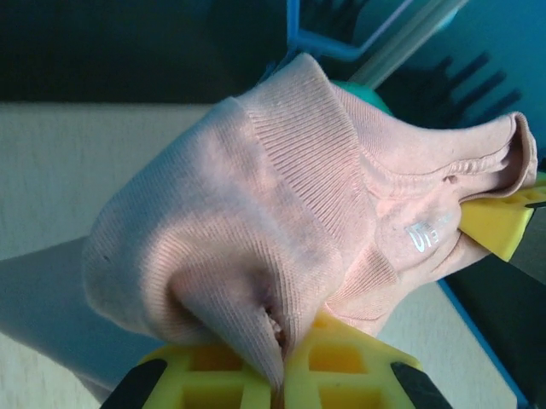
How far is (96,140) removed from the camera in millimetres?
365

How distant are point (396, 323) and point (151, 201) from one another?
0.531 m

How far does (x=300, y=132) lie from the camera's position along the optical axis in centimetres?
7.6

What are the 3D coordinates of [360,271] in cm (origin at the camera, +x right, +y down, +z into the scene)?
(2.6, 2.0, 9.9)

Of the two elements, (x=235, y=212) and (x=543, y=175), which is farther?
(x=543, y=175)

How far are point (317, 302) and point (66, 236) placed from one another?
29.8cm

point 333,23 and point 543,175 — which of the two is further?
point 333,23

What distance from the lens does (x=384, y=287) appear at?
0.107 m

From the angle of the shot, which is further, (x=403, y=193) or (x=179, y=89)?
(x=179, y=89)

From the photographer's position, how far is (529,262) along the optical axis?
7.69 inches

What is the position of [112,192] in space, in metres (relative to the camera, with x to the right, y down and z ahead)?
(-0.167, -0.012, 0.344)

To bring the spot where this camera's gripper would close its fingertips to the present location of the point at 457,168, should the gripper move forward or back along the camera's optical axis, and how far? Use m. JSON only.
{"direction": "forward", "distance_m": 0.059}

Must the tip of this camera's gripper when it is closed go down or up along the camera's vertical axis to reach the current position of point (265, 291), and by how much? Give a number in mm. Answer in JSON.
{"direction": "up", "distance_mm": 17}

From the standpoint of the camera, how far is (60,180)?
0.318m

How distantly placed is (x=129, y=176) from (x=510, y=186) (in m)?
0.346

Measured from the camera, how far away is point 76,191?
12.69 inches

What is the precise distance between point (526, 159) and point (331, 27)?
418 millimetres

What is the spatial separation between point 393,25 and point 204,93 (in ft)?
1.260

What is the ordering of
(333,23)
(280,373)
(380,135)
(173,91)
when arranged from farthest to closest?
(333,23)
(173,91)
(380,135)
(280,373)

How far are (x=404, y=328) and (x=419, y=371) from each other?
52.0 centimetres

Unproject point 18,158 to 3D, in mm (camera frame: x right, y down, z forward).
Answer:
(-237, -42, 305)

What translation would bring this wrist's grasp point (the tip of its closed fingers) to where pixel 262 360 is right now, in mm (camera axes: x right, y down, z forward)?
(-3, -6, -33)

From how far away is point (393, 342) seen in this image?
48.7cm

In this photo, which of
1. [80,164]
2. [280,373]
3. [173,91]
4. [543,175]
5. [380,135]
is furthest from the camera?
[173,91]

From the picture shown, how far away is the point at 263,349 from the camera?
61mm

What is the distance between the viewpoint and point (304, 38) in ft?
1.638

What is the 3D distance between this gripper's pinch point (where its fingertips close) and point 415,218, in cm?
7.7
